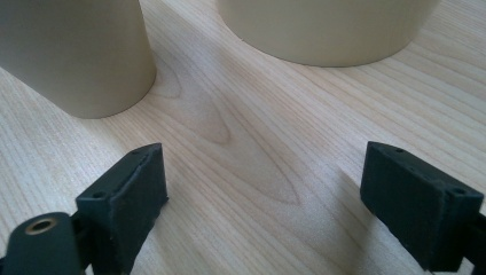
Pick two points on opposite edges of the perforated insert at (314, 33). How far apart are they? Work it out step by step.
Real size ≈ 10.3 cm
Edges: (234, 33), (417, 33)
Apparent size = 417 - 234 = 183 px
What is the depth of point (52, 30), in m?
0.08
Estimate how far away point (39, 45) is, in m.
0.08
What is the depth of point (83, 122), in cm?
11.8
